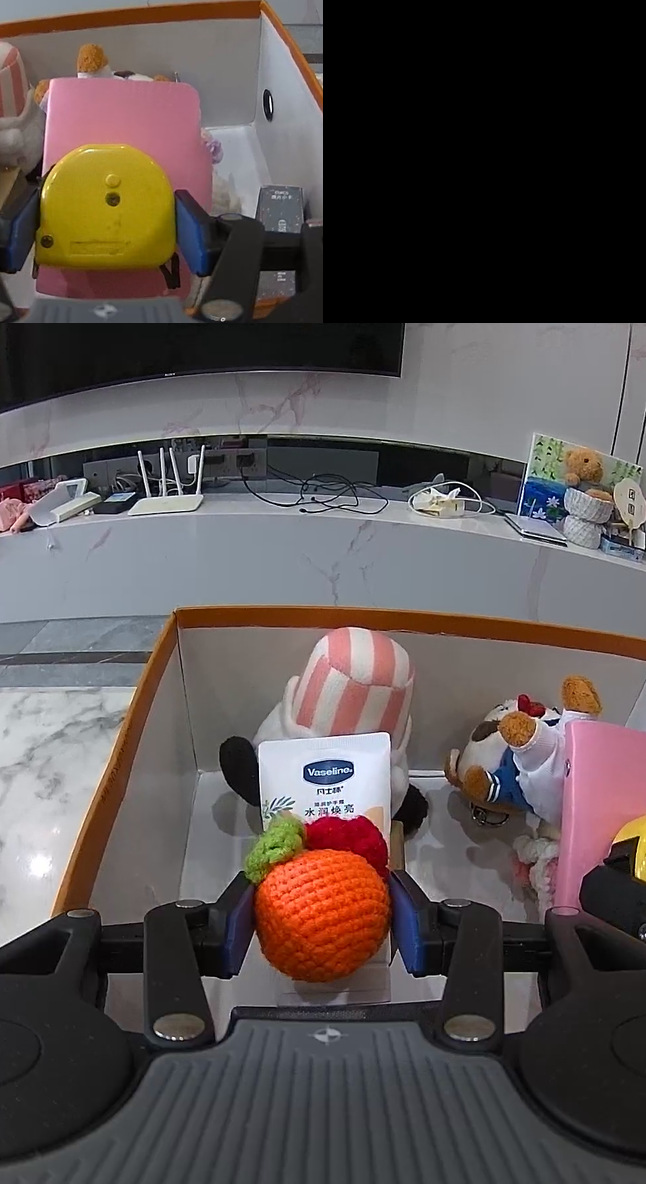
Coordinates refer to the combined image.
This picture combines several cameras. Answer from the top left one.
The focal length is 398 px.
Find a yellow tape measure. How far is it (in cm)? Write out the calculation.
Position in the image: (107, 207)
Opposite edges: (40, 207), (173, 207)
Size in the image = 173 - 40 = 133 px
True size ≈ 4.1 cm
Depth = focal length × true size / size in the image = 398 × 4.1 / 133 = 12.3 cm
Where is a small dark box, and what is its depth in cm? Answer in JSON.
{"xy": [282, 201], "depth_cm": 18.8}
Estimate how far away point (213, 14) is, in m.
0.259
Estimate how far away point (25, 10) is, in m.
1.390
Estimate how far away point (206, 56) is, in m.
0.276
